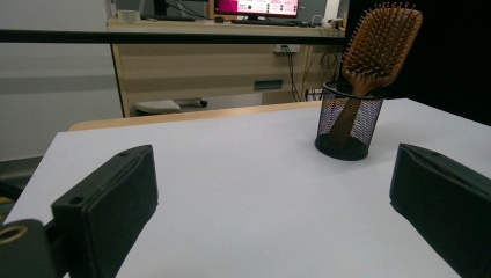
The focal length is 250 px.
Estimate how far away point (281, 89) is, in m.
1.759
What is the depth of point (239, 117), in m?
0.501
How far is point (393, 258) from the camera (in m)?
0.220
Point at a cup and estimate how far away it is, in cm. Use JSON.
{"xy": [350, 111], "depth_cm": 34.1}
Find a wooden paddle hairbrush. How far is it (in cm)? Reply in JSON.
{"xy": [389, 26], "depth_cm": 36.1}
